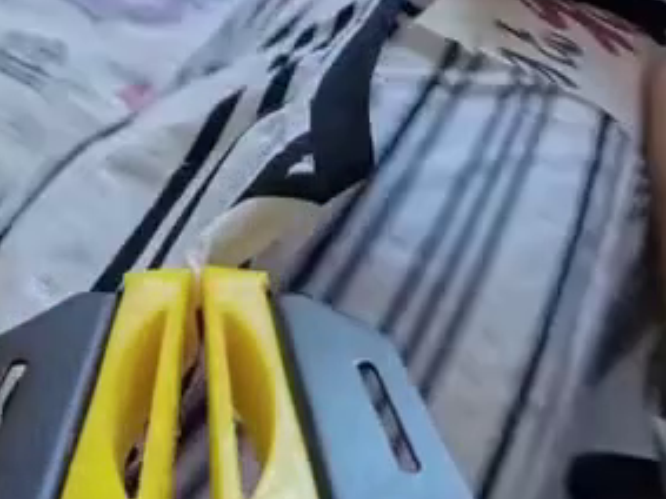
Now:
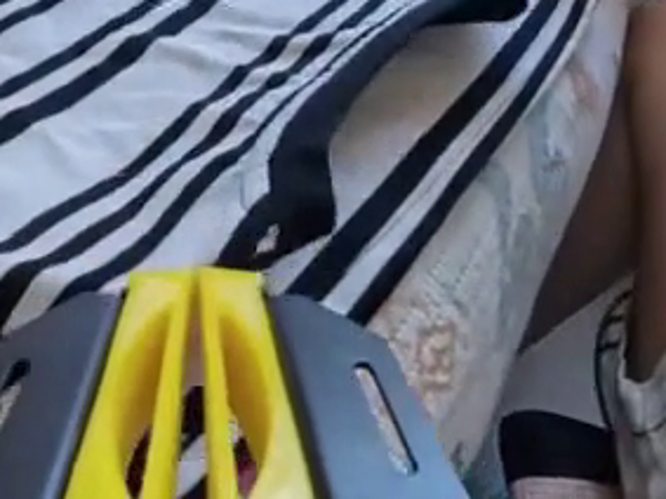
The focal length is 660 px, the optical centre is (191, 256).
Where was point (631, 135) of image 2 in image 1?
[650, 201]
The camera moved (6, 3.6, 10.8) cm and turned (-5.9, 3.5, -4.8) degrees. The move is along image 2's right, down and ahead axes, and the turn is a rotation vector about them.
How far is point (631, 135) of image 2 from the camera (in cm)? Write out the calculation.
Same point in image 1: (650, 201)
Lens distortion: too large to triangulate
Depth by eye ≈ 49.4 cm
